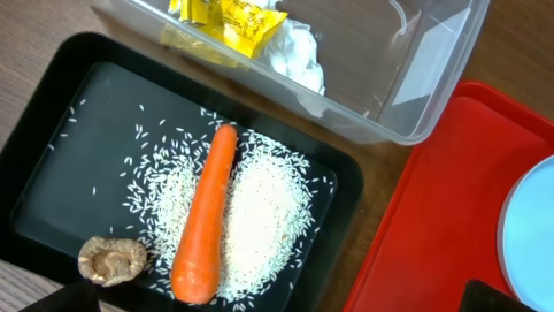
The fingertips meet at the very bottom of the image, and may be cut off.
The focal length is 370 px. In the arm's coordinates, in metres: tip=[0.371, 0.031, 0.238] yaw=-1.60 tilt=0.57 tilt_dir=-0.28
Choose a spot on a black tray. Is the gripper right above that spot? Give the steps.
Black tray: pixel (37, 212)
Where the gripper would land: (237, 229)
Gap right in the picture: about -0.168 m
Gap up in the picture: about 0.014 m
Picture right, in the arm's axes = (cos(yaw), sin(yaw)) = (cos(-1.60), sin(-1.60)) = (-0.029, -1.000)
Picture up, in the arm's axes = (-sin(yaw), cos(yaw)) = (1.000, -0.029)
Move = gap right * picture right + gap up * picture up = -0.168 * (-0.029, -1.000) + 0.014 * (1.000, -0.029) = (0.019, 0.168) m
Target = tip + move = (0.371, 0.031) + (0.019, 0.168) = (0.390, 0.199) m
Distance to move = sqrt(0.019^2 + 0.168^2) = 0.169 m
Lined up (within 0.02 m)? 0.169 >= 0.02, so no
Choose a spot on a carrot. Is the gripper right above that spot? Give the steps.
Carrot: pixel (195, 267)
Where the gripper would land: (237, 229)
Gap right in the picture: about -0.033 m
Gap up in the picture: about -0.027 m
Picture right, in the arm's axes = (cos(yaw), sin(yaw)) = (cos(-1.60), sin(-1.60)) = (-0.029, -1.000)
Picture up, in the arm's axes = (-sin(yaw), cos(yaw)) = (1.000, -0.029)
Move = gap right * picture right + gap up * picture up = -0.033 * (-0.029, -1.000) + (-0.027) * (1.000, -0.029) = (-0.026, 0.034) m
Target = tip + move = (0.371, 0.031) + (-0.026, 0.034) = (0.345, 0.065) m
Distance to move = sqrt((-0.026)^2 + 0.034^2) = 0.043 m
Lined up (within 0.02 m)? 0.043 >= 0.02, so no
